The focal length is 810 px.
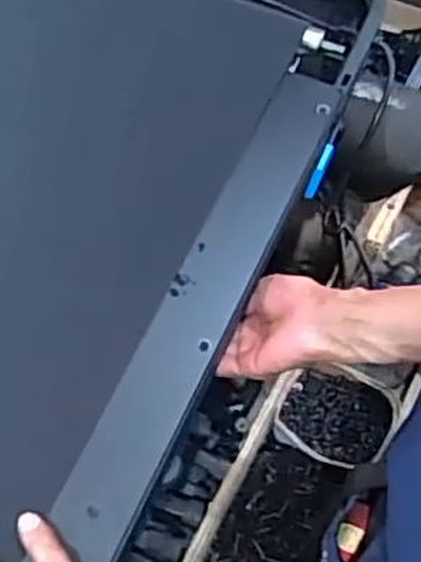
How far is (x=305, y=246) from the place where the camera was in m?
1.072

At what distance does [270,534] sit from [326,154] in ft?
1.339

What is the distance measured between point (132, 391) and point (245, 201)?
20.1 cm

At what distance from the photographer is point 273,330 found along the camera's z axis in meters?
0.679

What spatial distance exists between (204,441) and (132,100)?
39.4 centimetres

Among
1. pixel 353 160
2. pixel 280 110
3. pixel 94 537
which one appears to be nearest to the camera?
pixel 94 537

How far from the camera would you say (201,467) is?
2.972 feet

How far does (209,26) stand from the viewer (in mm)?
824

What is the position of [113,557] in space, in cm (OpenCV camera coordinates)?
(-7.0, 19.5, 57.5)

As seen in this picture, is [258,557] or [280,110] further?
[258,557]

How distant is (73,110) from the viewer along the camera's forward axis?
2.898ft

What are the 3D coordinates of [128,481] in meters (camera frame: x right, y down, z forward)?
(-0.061, 0.148, 0.600)

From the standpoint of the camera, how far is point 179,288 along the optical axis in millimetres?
660

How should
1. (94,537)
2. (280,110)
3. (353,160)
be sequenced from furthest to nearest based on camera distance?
1. (353,160)
2. (280,110)
3. (94,537)

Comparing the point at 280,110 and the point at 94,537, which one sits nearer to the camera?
the point at 94,537

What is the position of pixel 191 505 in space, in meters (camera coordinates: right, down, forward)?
(-0.021, 0.235, 0.853)

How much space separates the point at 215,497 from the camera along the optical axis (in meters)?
0.850

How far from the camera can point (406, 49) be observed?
122.6 cm

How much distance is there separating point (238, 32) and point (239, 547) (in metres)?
0.546

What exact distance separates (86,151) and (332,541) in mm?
521

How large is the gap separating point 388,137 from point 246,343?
278mm

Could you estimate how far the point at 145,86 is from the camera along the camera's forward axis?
2.861ft

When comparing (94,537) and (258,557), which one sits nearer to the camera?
(94,537)
